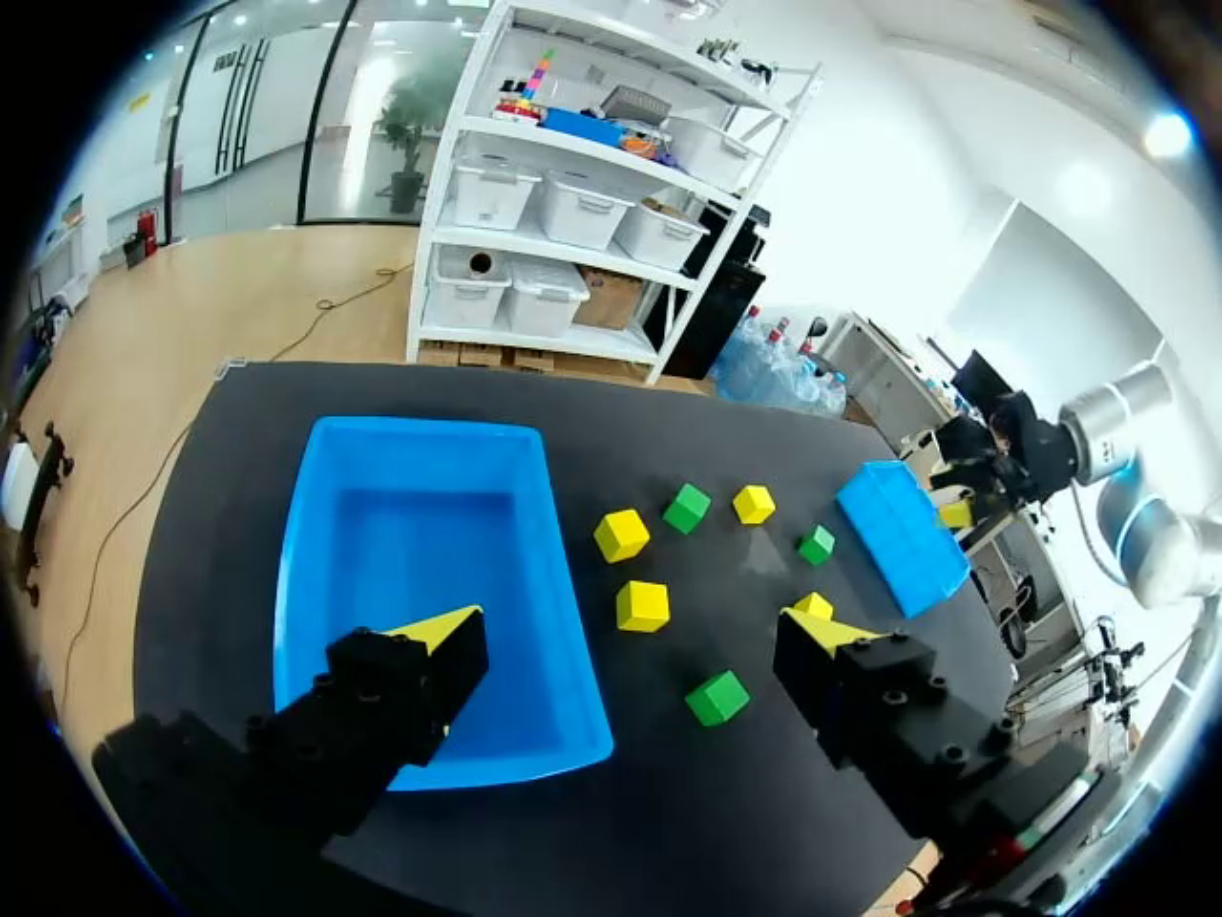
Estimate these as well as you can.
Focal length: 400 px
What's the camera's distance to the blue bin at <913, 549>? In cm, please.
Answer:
42.4 centimetres
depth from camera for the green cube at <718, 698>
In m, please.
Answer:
0.248 metres
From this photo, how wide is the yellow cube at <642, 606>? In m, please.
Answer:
0.037 metres
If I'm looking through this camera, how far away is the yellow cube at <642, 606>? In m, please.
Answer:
0.279 metres
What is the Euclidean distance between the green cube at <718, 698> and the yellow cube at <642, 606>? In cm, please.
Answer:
8.9 centimetres
